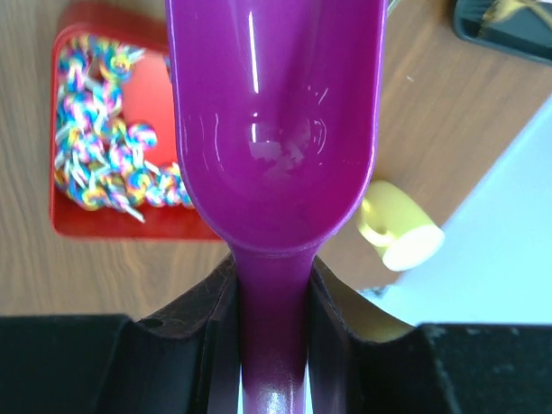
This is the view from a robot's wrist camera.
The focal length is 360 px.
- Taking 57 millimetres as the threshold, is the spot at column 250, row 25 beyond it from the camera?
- Yes
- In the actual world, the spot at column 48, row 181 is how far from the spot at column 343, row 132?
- 321 millimetres
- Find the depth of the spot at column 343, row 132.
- 108 millimetres
